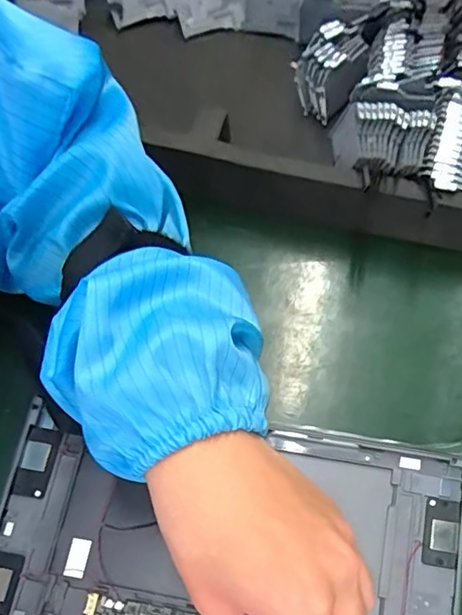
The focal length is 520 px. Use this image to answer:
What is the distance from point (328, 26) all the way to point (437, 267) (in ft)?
0.583

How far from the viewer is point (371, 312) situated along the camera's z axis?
0.362 meters

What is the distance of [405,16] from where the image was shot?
417mm

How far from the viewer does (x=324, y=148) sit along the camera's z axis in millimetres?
405

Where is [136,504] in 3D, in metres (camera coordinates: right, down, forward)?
(-0.053, 0.114, 0.278)

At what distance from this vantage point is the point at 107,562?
10.33 inches

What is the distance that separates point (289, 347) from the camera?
0.345 m

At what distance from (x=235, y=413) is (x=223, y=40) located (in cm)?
34.7

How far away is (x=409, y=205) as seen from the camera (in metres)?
0.355

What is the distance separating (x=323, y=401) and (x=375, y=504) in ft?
0.262

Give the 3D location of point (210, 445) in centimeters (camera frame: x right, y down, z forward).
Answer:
(-0.8, 5.8, 20.1)

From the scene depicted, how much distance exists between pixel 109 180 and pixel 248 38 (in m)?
0.244

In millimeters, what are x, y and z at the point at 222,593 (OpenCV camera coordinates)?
(-4, 115, 185)

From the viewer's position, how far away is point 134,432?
0.201 m

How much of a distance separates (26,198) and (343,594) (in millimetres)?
236

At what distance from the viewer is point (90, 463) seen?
296mm

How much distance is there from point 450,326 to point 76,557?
0.900 feet

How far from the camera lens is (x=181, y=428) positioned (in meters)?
0.200
